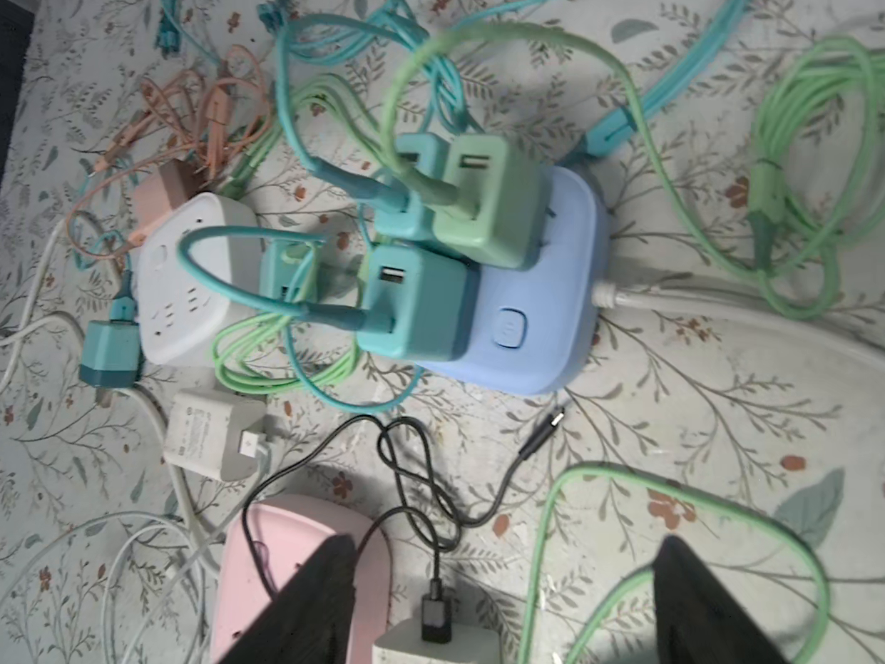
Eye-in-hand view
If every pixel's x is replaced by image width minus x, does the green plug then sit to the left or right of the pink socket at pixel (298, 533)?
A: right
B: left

B

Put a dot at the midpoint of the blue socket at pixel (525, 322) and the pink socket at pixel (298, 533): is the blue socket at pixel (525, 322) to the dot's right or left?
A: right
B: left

A

